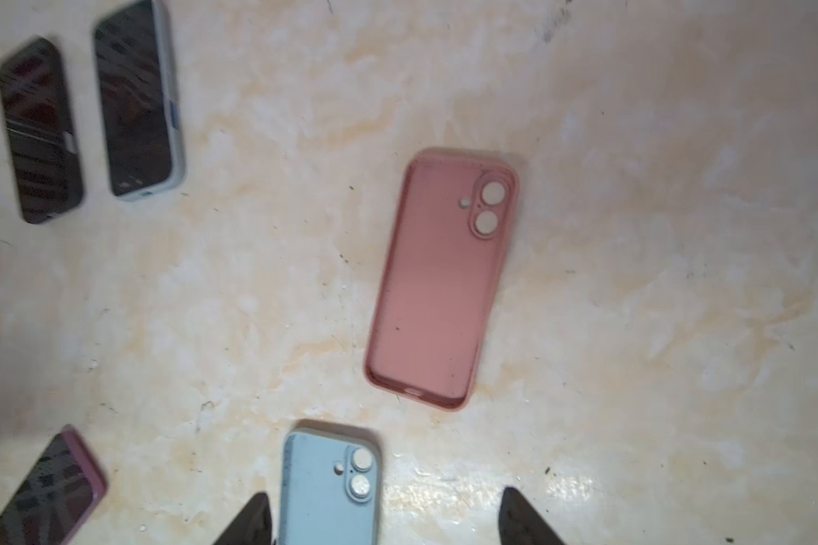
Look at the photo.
Tell me how wide the empty pink phone case at column 439, row 280 is. Use mm. Leave out the unit.
Answer:
75
Compute the depth of the empty blue case at column 328, row 531 in camera coordinates. Use mm. Leave out the unit.
Answer:
261
